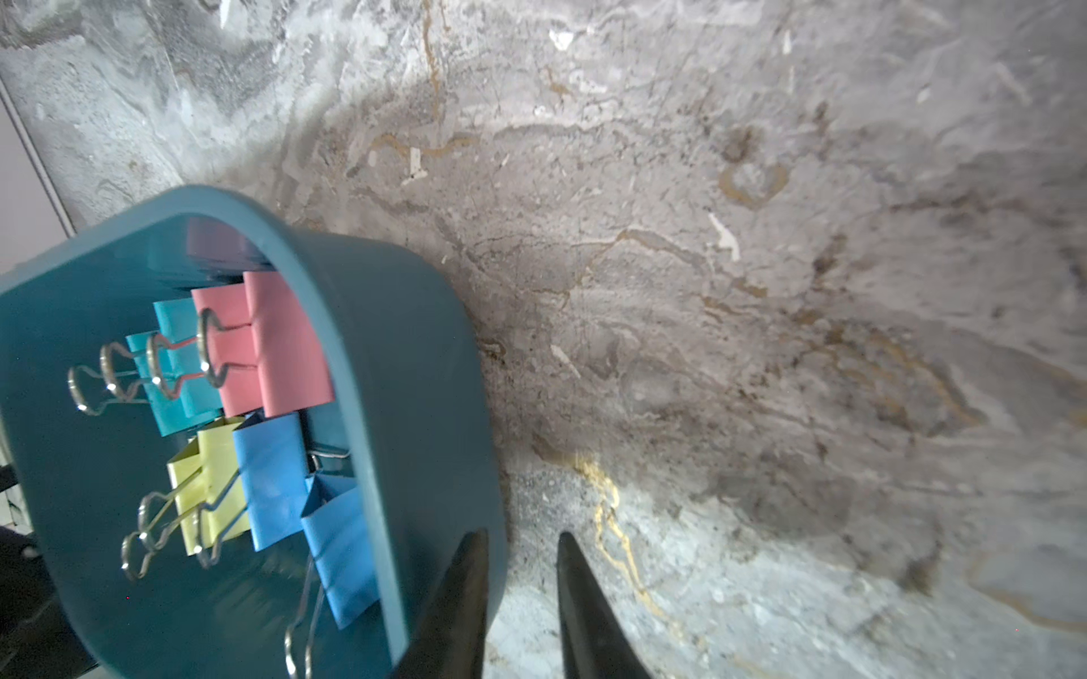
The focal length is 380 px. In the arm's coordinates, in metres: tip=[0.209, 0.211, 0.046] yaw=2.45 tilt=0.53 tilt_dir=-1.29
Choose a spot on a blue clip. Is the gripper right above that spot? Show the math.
Blue clip: pixel (334, 524)
Going straight down, the gripper lands at: (573, 478)
Offset right in the picture ≈ -0.089 m
Offset up in the picture ≈ -0.028 m
Picture right, in the arm's axes = (cos(yaw), sin(yaw)) = (cos(2.45), sin(2.45)) = (-0.770, 0.638)
Picture up, in the arm's axes = (-sin(yaw), cos(yaw)) = (-0.638, -0.770)
Move = offset right × picture right + offset up × picture up = -0.089 × (-0.770, 0.638) + (-0.028) × (-0.638, -0.770) = (0.086, -0.035) m
Goal = tip + move = (0.209, 0.211) + (0.086, -0.035) = (0.295, 0.176) m
Length of the move = √(0.086² + (-0.035)²) = 0.093 m
Lined up (within 0.02 m)? 0.093 ≥ 0.02, so no
